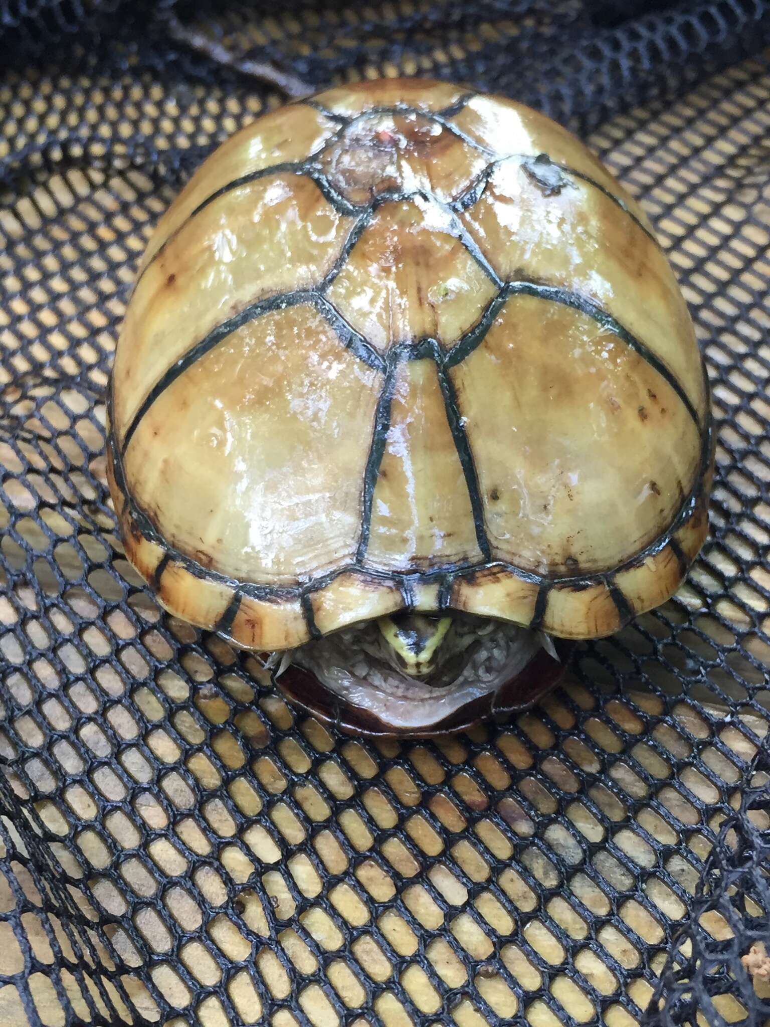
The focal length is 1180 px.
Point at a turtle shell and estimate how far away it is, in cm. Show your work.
Position in the image: (409, 379)
Endpoints: (117, 358), (704, 399)
Apparent size = sqrt((704 - 117)**2 + (399 - 358)**2) = 588 px
Physical size ~ 7.3 cm
Depth = focal length * physical size / apparent size = 1180 * 7.3 / 588 = 14.6 cm
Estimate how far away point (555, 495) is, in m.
0.144
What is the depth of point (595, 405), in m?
0.145
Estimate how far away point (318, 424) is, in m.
0.142
